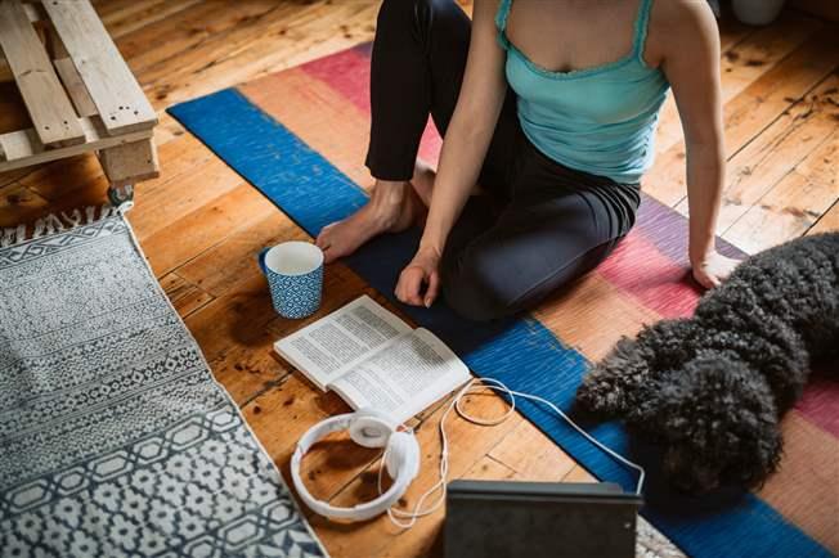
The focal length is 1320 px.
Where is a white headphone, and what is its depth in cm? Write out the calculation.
Pixel: (366, 437)
Opposite edges: (292, 481), (418, 444)
Size in the image = √((418 − 292)² + (481 − 444)²) = 131 px
Real size ≈ 15.2 cm
Depth = focal length × real size ÷ size in the image = 1320 × 15.2 ÷ 131 = 153.2 cm
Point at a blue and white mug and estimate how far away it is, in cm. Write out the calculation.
Pixel: (294, 277)
Opposite edges: (286, 242), (301, 316)
Size in the image = √((301 − 286)² + (316 − 242)²) = 76 px
Real size ≈ 9.8 cm
Depth = focal length × real size ÷ size in the image = 1320 × 9.8 ÷ 76 = 170.2 cm
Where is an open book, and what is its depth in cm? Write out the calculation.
Pixel: (375, 359)
Opposite edges: (277, 341), (467, 379)
Size in the image = √((467 − 277)² + (379 − 341)²) = 194 px
Real size ≈ 24.3 cm
Depth = focal length × real size ÷ size in the image = 1320 × 24.3 ÷ 194 = 165.3 cm
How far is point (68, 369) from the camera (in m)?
1.646
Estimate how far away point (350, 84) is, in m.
2.182
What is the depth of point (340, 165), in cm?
199.6
